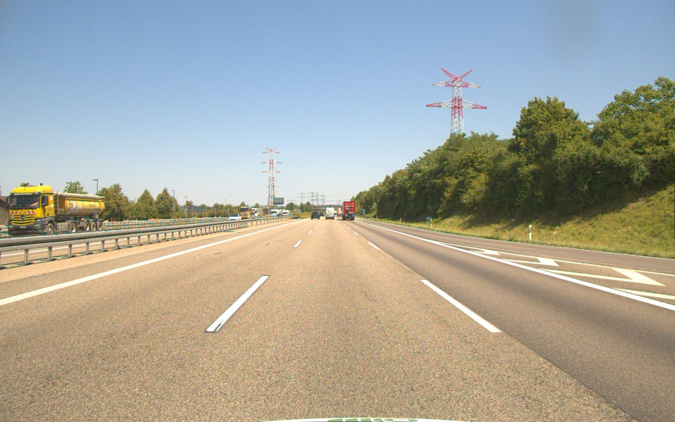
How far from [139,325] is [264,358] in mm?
2453

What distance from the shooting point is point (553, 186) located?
141 feet

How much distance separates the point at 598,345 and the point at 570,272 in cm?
967

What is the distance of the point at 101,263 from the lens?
1654cm

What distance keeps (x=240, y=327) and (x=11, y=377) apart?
2.94m

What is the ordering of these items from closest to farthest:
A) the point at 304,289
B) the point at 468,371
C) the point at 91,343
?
the point at 468,371, the point at 91,343, the point at 304,289

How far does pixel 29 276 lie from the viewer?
12918mm

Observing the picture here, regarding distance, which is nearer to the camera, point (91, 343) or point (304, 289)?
point (91, 343)

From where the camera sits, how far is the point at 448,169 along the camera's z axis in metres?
77.7

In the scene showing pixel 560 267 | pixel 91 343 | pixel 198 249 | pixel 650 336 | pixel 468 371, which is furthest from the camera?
pixel 198 249

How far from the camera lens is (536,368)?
5.72m

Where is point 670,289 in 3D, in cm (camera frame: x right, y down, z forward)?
(710, 170, 1230)

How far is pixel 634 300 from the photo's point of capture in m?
10.6

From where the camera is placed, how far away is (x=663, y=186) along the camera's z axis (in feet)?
112

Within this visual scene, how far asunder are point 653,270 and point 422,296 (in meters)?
9.73

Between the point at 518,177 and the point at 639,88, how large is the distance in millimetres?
11046

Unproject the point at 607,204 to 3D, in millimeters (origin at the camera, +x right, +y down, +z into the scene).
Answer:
(17107, -204, 36689)

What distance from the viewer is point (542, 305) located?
32.7 feet

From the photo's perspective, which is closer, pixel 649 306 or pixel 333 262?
pixel 649 306

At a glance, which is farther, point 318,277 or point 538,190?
point 538,190

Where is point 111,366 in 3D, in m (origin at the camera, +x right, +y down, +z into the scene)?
(-2.30, 1.50, 5.64)

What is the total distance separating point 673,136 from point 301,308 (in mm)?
33099

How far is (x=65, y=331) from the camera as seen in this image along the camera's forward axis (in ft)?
24.0
